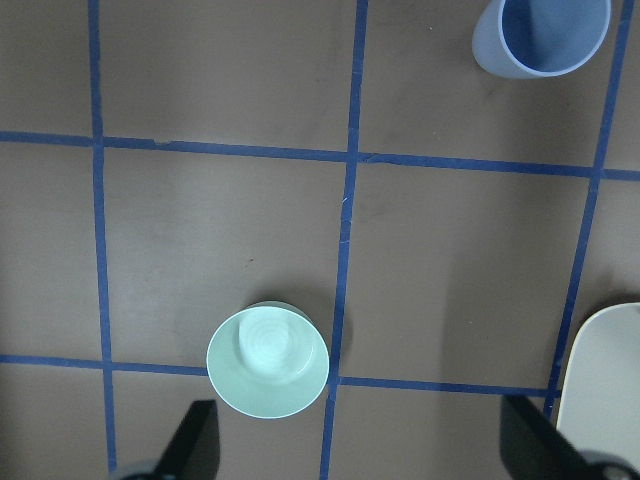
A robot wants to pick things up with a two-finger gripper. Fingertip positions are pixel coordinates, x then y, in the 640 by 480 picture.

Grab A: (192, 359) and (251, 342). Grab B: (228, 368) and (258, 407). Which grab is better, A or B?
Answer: A

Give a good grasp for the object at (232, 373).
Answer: [[304, 360], [336, 368]]

